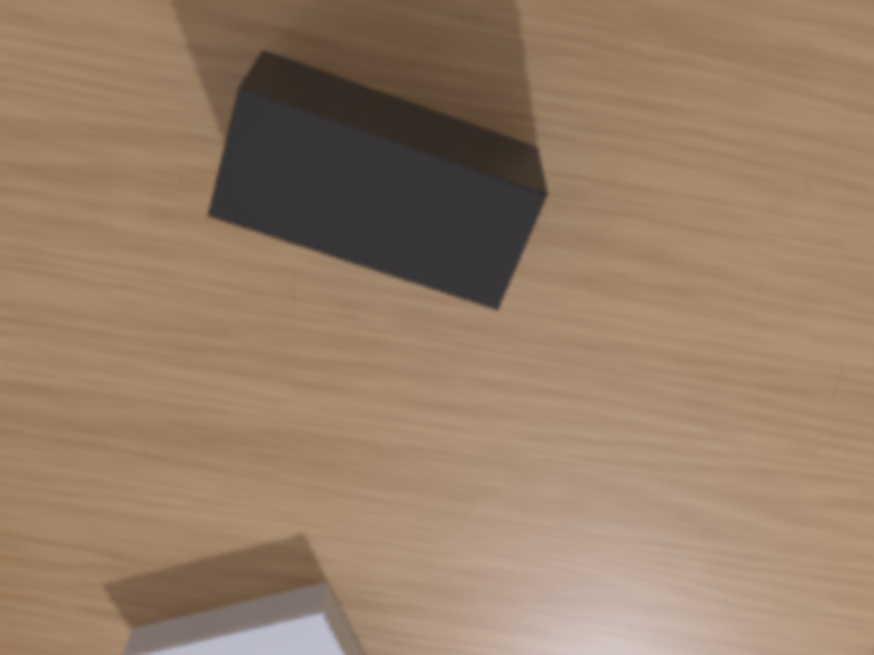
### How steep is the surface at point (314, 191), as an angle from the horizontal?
about 0 deg

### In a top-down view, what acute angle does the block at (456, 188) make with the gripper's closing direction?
about 17 deg

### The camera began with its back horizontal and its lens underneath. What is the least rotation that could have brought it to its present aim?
about 27 deg

